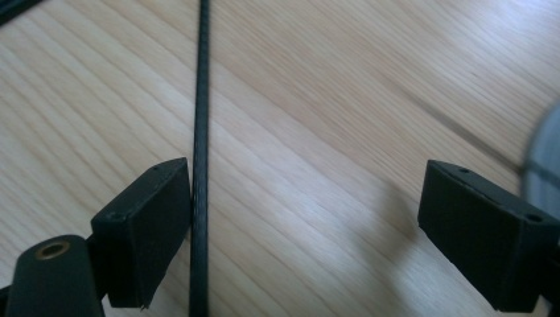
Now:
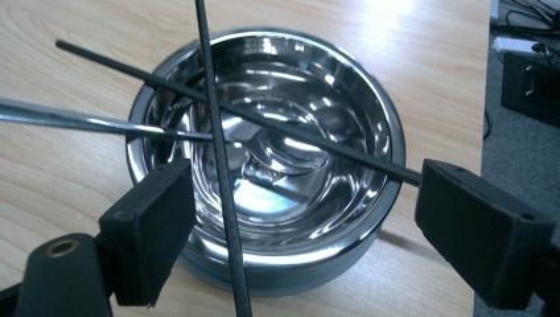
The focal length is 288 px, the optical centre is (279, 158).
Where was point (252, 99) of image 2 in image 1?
out of view
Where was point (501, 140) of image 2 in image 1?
out of view
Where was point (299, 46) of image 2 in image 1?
out of view
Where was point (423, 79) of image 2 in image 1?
out of view
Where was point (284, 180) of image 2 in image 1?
out of view
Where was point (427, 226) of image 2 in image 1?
on the gripper
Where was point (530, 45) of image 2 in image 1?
out of view
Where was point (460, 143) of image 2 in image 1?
out of view
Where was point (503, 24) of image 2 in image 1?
out of view
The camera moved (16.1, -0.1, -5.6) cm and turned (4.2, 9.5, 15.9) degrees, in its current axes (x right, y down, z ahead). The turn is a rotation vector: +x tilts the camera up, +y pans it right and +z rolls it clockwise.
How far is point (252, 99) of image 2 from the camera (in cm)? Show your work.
In image 1: out of view, so can't triangulate
Depth by eye ≈ 18.5 cm
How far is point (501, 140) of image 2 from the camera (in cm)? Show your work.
In image 1: out of view, so can't triangulate
Depth by eye ≈ 100.6 cm
